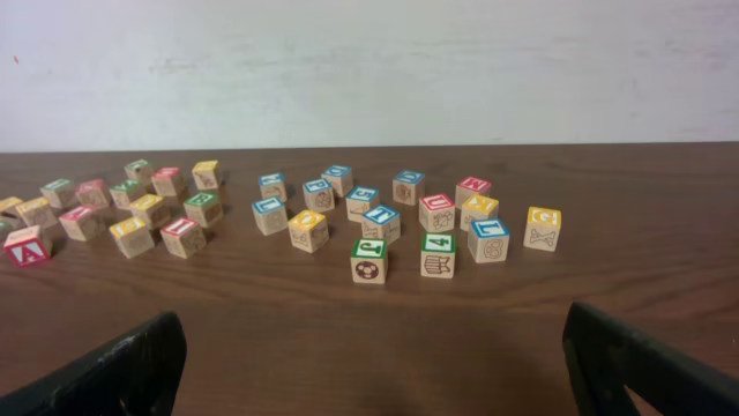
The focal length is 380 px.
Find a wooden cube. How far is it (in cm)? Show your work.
Position in the image: (371, 247)
Endpoints: (369, 238), (369, 282)
Size in pixels = 282 - 238 = 44 px
True size: about 4.1 cm
Depth = focal length * true size / size in pixels = 380 * 4.1 / 44 = 35.4 cm
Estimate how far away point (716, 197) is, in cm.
43.1
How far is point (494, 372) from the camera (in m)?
0.264
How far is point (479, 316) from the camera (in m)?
0.309
